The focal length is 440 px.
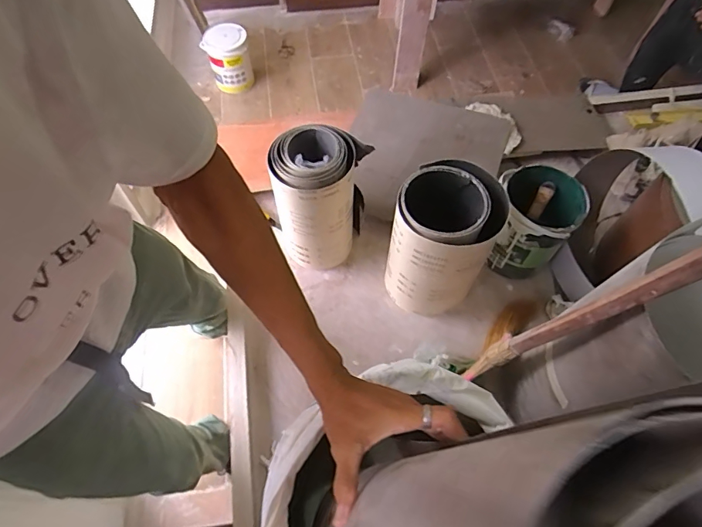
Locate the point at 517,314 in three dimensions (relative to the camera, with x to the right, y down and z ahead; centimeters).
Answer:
(38.5, 11.8, 102.0)

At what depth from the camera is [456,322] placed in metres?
1.043

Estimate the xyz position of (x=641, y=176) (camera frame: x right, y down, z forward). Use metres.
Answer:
(0.806, -0.241, 1.220)

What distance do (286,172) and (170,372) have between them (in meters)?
0.811

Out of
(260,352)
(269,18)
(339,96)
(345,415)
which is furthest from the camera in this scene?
(269,18)

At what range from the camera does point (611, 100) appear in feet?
4.835

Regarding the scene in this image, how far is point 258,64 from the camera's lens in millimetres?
2086

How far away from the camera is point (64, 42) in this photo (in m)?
0.224

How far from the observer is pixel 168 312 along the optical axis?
75.6 centimetres

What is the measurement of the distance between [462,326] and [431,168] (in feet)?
1.280

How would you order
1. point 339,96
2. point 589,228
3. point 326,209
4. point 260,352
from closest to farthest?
point 326,209 < point 260,352 < point 589,228 < point 339,96

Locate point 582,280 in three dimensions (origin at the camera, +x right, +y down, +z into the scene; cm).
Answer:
(54.1, 4.1, 102.8)

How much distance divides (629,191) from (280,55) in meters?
1.652

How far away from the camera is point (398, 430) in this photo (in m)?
0.401

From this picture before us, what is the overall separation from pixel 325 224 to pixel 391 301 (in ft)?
0.849

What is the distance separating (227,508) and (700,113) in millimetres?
1903

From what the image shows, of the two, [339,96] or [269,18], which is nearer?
[339,96]

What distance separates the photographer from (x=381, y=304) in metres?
1.038

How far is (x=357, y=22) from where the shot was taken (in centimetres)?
229.5

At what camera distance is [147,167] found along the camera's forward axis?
30.8cm

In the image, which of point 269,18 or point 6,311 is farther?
point 269,18

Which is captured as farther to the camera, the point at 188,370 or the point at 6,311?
the point at 188,370

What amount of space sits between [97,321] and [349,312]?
58.9 centimetres
